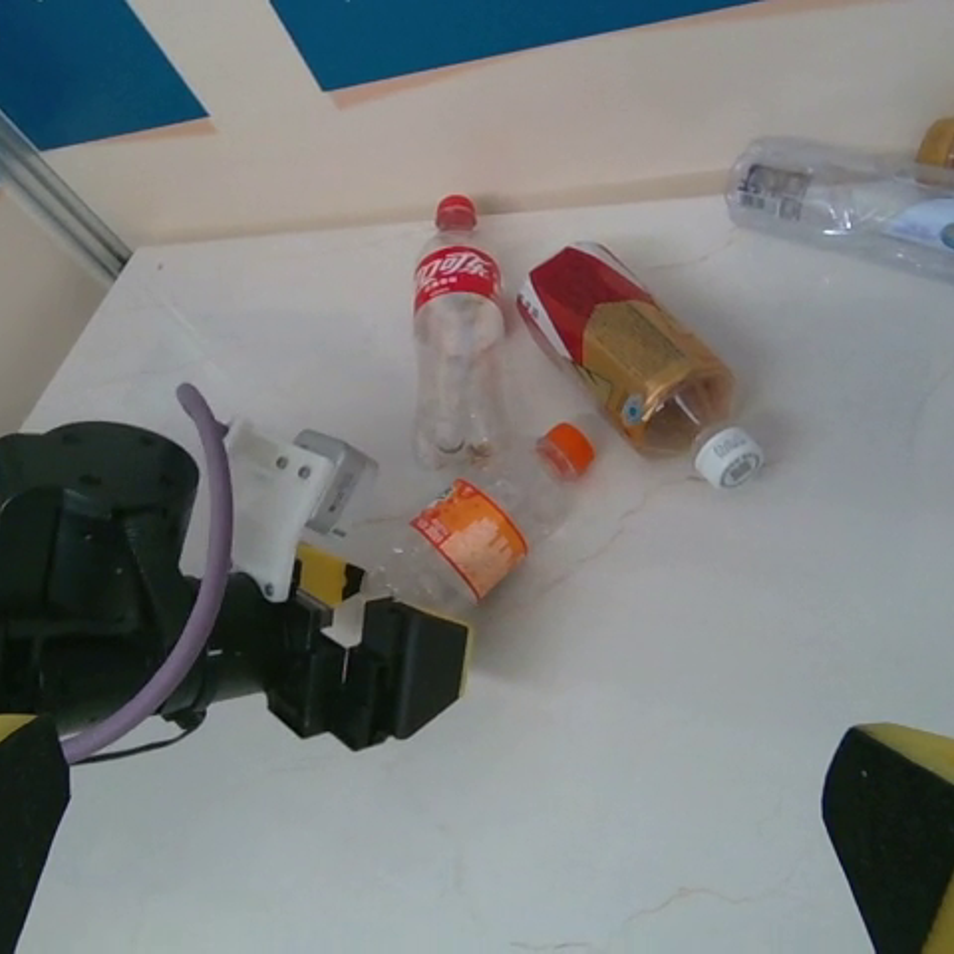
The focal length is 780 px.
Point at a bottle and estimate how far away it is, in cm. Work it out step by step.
Pixel: (939, 223)
Edges: (890, 262), (909, 162)
Size in pixels = sqrt((909 - 890)^2 + (262 - 162)^2) = 102 px
Actual size: about 5.4 cm
Distance = focal length * actual size / size in pixels = 780 * 5.4 / 102 = 41.3 cm
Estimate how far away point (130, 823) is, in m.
0.479
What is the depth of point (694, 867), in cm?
34.5
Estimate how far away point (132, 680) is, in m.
0.296
